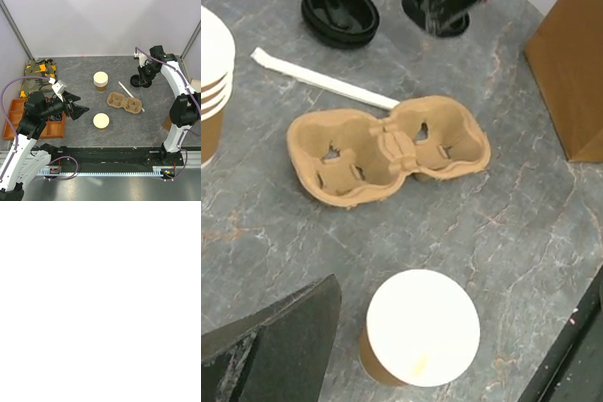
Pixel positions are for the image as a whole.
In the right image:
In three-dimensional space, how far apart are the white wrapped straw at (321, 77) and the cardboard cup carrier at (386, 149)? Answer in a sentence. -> Going straight from the white wrapped straw at (321, 77) to the cardboard cup carrier at (386, 149) covers 12.9 centimeters.
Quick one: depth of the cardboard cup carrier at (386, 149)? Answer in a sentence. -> The cardboard cup carrier at (386, 149) lies at roughly 47.6 centimeters from the camera.
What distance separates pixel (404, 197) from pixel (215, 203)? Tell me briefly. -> Pixel (404, 197) and pixel (215, 203) are 18.0 centimeters apart.
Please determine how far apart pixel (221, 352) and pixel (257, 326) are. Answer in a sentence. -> Measured point to point, pixel (221, 352) and pixel (257, 326) are 1.4 centimeters apart.
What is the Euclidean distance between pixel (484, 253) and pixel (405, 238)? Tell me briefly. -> The distance separating pixel (484, 253) and pixel (405, 238) is roughly 9.2 centimeters.
